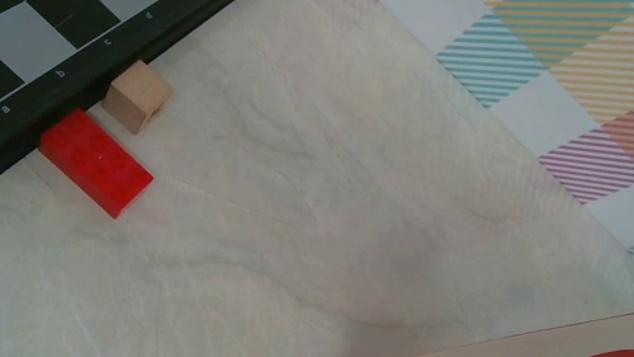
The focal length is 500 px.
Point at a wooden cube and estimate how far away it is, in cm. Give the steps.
Pixel: (138, 92)
Edges: (115, 117), (156, 74)
Apparent span = sqrt((156 - 115)**2 + (117 - 74)**2) = 59 px
Real span ~ 4.0 cm
Distance = focal length * real span / apparent span = 500 * 4.0 / 59 = 33.9 cm
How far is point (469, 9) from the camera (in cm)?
50.4
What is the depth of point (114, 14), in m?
0.318
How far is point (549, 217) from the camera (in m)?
0.564
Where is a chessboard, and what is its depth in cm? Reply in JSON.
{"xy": [12, 20], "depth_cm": 28.2}
